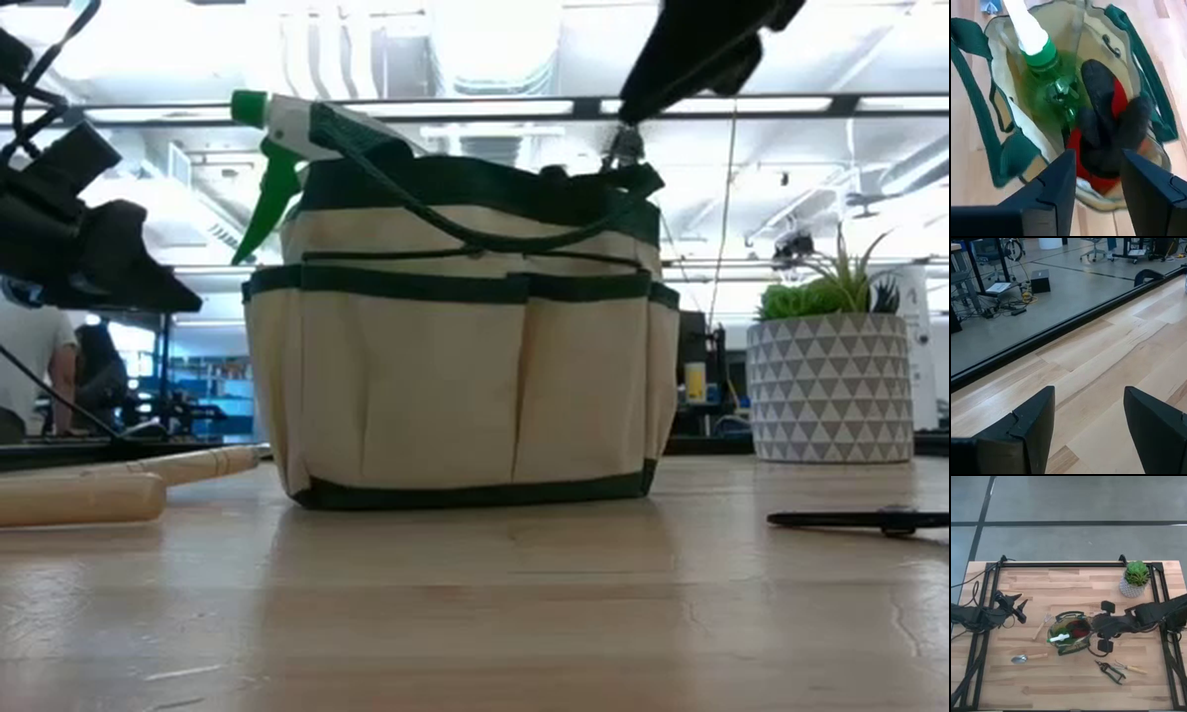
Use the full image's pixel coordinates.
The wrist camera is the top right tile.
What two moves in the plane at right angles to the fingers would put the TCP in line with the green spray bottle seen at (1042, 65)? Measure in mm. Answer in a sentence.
To face the green spray bottle seen at (1042, 65) head-on, the hand should translate 46 mm left and 33 mm up.
